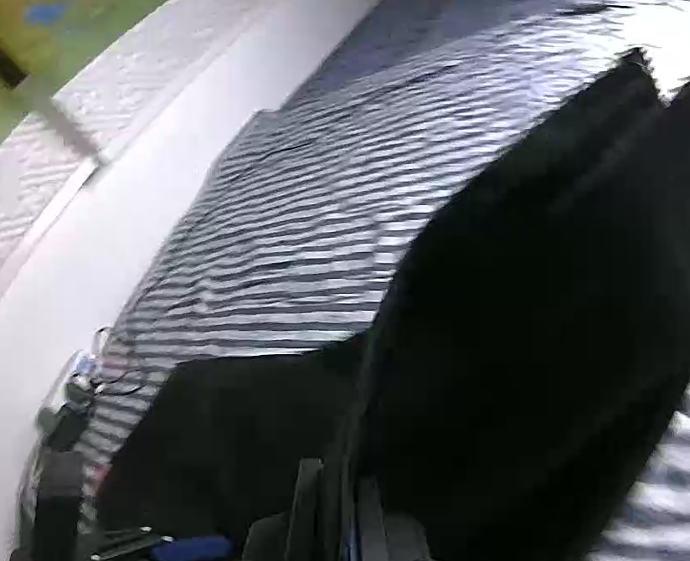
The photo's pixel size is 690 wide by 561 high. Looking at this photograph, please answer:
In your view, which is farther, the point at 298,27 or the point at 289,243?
the point at 298,27

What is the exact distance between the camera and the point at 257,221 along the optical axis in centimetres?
74.5

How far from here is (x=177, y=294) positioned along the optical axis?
750 mm

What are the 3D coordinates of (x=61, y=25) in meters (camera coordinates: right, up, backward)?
(-0.479, 0.456, -0.723)

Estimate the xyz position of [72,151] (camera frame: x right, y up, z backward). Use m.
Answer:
(-0.442, 0.223, -0.751)

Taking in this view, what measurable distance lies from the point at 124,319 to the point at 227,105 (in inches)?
19.42

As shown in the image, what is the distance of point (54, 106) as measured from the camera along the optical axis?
0.718m

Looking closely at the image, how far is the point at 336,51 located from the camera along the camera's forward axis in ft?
3.976

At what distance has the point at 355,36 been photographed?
1.230 m

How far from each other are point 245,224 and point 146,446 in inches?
14.22

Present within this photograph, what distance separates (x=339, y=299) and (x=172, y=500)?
249mm

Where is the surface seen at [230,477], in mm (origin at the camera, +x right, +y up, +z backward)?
(-97, -165, -408)

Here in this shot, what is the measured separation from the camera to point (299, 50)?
3.873 ft

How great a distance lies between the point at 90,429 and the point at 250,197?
1.433ft

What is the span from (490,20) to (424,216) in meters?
0.518

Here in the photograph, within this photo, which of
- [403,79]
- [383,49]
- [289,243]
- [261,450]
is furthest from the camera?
[383,49]

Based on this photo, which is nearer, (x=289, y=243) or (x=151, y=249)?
(x=289, y=243)

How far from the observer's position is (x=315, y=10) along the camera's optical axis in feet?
3.997

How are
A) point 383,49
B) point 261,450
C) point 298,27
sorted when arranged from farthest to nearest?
point 298,27 → point 383,49 → point 261,450

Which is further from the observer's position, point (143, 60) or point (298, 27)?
point (298, 27)

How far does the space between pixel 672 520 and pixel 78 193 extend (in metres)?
0.888

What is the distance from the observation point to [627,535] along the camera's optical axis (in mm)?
211

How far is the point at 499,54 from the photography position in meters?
0.652
